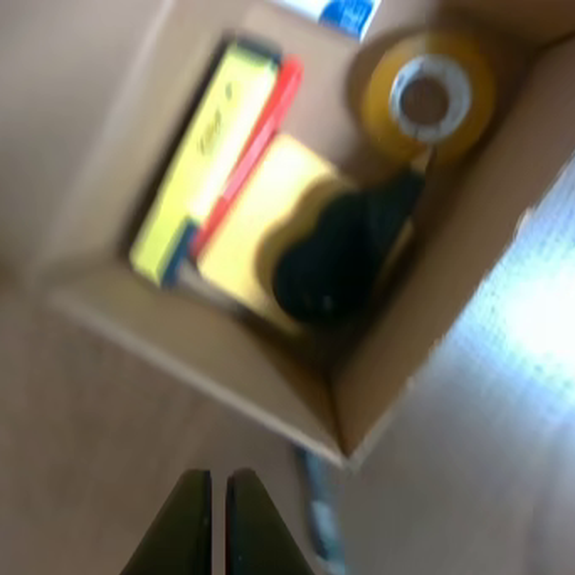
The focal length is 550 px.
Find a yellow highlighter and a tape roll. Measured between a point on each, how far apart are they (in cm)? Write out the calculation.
Yellow highlighter: at (246, 74), depth ≈ 23.7 cm
Tape roll: at (429, 94), depth ≈ 25.6 cm
Gap in the image plane ≈ 8.7 cm
Depth gap = 25.6 - 23.7 = 1.9 cm
Straight-line distance = √(gap in the image plane² + depth gap²) = √(8.7² + 1.9²) = 8.9 cm
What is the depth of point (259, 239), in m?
0.27
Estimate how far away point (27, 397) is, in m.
0.33
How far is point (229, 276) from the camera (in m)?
0.28
